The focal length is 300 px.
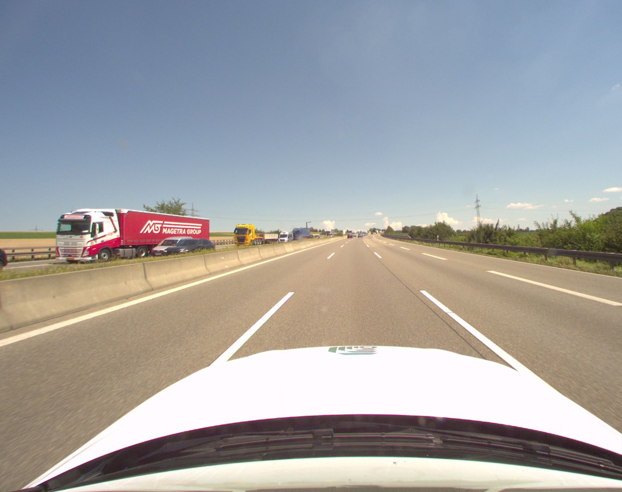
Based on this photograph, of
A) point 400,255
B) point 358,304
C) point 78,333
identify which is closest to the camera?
point 78,333

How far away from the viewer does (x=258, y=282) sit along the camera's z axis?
34.4 ft

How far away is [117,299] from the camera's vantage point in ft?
26.5

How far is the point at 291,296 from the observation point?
7759 mm

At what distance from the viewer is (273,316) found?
593cm

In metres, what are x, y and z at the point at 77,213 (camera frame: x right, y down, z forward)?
(-15.95, -2.29, 22.97)

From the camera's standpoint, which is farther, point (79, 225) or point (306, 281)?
point (79, 225)

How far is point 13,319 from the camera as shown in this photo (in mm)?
5901

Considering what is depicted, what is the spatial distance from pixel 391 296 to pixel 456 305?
161 cm

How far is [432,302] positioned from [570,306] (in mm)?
2789

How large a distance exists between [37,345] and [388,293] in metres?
6.56

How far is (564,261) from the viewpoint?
505 inches

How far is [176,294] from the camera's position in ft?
28.4

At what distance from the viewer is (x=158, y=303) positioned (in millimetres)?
7589

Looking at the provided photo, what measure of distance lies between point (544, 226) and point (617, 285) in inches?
614

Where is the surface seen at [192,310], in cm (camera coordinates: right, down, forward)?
(-238, 131, 663)

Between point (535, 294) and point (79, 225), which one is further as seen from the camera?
point (79, 225)

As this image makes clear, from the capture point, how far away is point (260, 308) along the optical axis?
664cm

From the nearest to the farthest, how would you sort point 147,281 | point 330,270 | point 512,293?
1. point 512,293
2. point 147,281
3. point 330,270

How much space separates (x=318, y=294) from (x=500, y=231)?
3048 centimetres

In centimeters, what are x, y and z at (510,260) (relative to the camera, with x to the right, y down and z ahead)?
(1147, 83, 1576)

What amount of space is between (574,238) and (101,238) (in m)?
30.9

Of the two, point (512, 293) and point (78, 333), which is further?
point (512, 293)
